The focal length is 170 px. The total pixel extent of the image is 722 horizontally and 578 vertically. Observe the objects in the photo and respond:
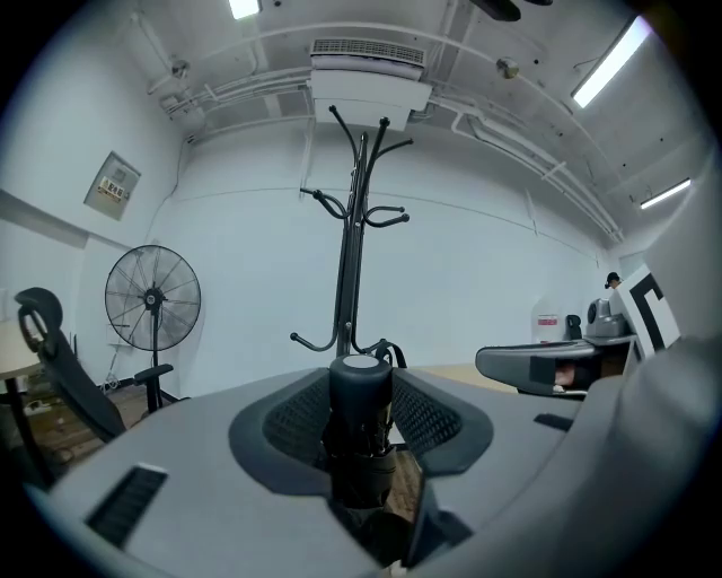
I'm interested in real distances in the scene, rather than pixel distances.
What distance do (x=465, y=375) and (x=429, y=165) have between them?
80.59 inches

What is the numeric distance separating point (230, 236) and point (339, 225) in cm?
97.8

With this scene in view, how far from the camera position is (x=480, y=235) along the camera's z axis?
1516 millimetres

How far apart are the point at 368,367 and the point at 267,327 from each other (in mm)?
1337

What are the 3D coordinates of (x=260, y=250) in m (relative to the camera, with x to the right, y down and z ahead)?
(-0.828, -0.311, 1.284)

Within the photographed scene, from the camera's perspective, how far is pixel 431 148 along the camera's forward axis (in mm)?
1637

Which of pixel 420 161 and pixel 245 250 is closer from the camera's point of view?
pixel 245 250

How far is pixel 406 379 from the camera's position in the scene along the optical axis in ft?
0.276

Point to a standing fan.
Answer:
[152, 299]

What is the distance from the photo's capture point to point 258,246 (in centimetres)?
128.8

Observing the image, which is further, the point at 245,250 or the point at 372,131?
the point at 372,131

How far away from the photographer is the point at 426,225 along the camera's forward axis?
4.809 ft

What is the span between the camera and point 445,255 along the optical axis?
1433 mm

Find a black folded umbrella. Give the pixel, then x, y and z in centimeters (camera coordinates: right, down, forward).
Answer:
[361,396], at (0.1, 6.6, 9.4)

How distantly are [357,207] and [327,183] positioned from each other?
129.4 cm

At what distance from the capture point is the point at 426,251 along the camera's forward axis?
1.422m

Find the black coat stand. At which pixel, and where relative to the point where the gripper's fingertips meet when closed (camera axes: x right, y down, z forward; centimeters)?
[352,250], offset (-2.8, -14.8, 31.4)

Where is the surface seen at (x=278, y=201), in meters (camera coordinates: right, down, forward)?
(-0.738, -0.775, 1.361)

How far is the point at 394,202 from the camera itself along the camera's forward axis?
57.94 inches

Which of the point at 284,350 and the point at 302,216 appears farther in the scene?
the point at 302,216
